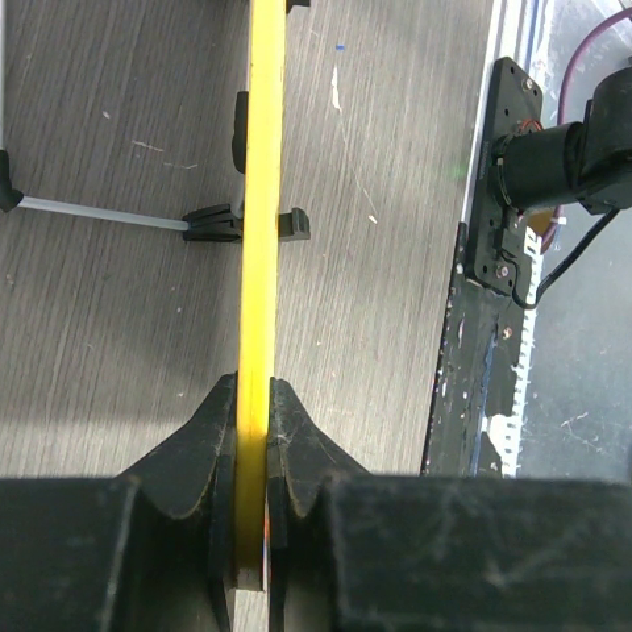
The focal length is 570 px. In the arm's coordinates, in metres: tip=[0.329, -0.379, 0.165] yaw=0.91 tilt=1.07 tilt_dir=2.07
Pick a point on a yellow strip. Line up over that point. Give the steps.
Yellow strip: pixel (261, 308)
Going straight down, the gripper lands at: (74, 373)
Error right in the picture ≈ -0.026 m, after correcting for the viewing angle (in raw pixels, the point is right of the landing spot)
Error up in the picture ≈ 0.017 m
Picture right, in the arm's axes = (cos(yaw), sin(yaw)) = (cos(0.91), sin(0.91)) = (0.614, 0.790)
Picture up, in the arm's axes = (-sin(yaw), cos(yaw)) = (-0.790, 0.614)
Move = error right × picture right + error up × picture up = -0.026 × (0.614, 0.790) + 0.017 × (-0.790, 0.614) = (-0.029, -0.010) m
Goal = tip + move = (0.329, -0.379) + (-0.029, -0.010) = (0.300, -0.389) m
Distance to move = √((-0.029)² + (-0.010)²) = 0.031 m
Lined up before the move (within 0.02 m)? 0.031 ≥ 0.02, so no
